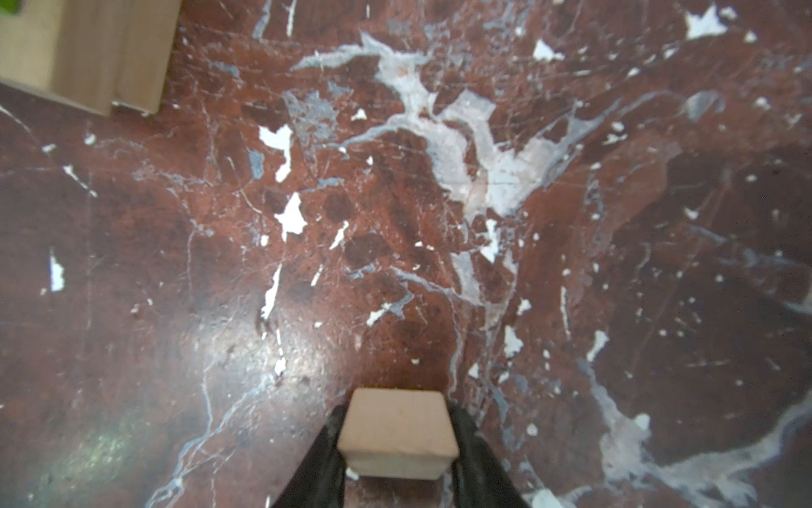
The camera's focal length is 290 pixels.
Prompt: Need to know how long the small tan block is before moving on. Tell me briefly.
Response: It measures roughly 1.2 inches.

